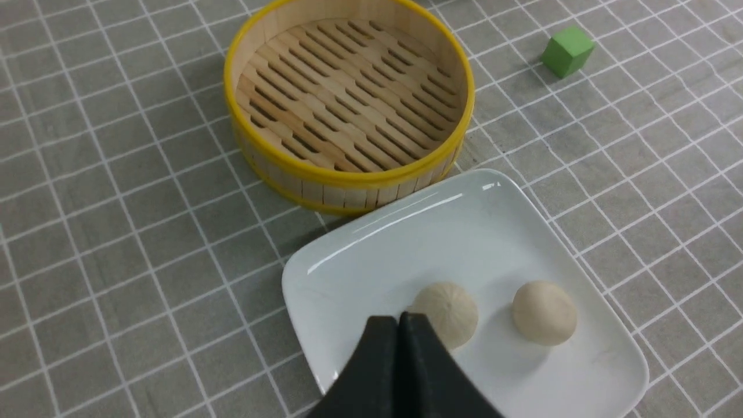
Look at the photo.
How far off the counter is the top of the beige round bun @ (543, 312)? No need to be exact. 2 in.
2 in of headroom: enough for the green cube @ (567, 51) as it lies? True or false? True.
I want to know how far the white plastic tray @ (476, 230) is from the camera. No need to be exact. 19 in.
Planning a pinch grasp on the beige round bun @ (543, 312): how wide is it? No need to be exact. 2 in.
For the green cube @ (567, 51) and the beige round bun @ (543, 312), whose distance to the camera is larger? The green cube.
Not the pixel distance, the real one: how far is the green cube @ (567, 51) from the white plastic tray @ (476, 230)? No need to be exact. 9 in.
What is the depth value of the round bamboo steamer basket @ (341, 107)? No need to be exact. 20 in.
